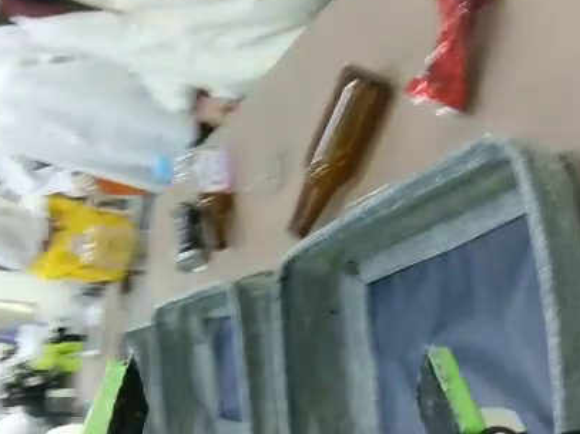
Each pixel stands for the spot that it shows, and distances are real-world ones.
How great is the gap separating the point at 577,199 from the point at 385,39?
1.009 ft

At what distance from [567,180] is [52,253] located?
8.632 feet

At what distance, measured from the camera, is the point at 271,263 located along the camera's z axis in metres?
0.695

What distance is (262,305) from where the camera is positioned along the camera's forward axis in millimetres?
563

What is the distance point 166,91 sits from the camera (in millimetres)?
932

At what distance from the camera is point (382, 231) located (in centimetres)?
42.4

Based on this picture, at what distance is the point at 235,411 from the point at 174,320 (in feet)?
0.584

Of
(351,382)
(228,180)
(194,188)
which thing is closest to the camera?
(351,382)

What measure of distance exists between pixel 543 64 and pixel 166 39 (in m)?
0.622

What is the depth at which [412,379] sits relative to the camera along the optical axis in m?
0.423

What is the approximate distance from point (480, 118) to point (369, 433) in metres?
0.300

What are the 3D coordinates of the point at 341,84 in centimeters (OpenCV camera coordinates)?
(5.2, -13.3, 50.6)

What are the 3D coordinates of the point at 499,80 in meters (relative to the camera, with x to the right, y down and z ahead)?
(0.171, -0.111, 0.389)

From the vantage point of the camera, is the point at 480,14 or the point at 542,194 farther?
the point at 480,14

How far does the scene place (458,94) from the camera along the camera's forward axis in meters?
0.392

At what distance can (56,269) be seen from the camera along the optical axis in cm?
256.2

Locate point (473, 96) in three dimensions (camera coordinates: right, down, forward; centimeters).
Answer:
(15.7, -10.3, 41.4)

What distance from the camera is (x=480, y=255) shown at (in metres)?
0.377

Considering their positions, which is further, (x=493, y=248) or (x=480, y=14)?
(x=480, y=14)

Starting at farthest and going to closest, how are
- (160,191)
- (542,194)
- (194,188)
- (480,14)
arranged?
(160,191), (194,188), (480,14), (542,194)

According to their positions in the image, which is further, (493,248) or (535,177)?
(493,248)

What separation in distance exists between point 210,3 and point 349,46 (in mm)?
271

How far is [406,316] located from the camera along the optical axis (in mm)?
442
